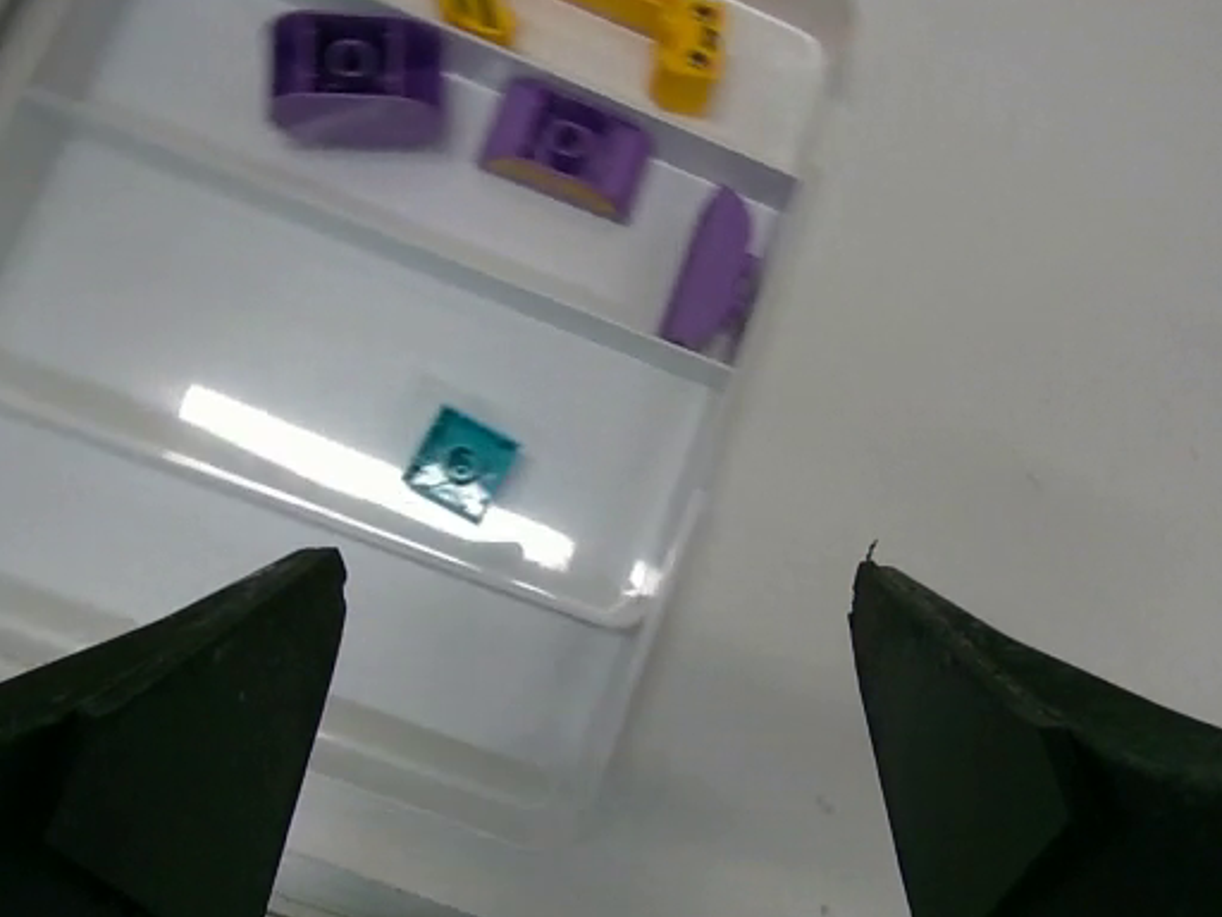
Planning a pinch grasp: is the purple brick near (356, 82) narrower than the 3 cm finger gap? (Y/N)
N

how far the purple brick near (356, 82) from the white tray near (170, 335)
No need to be exact.
11 cm

